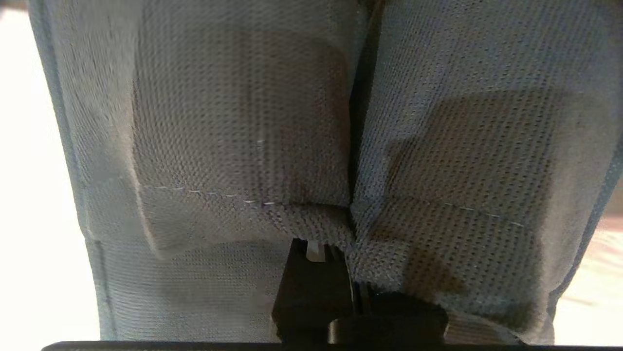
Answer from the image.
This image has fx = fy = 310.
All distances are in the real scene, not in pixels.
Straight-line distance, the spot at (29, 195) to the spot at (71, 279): 4 inches.
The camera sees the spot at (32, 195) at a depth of 12 inches.
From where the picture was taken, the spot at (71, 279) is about 12 inches away.
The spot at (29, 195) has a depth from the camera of 12 inches.
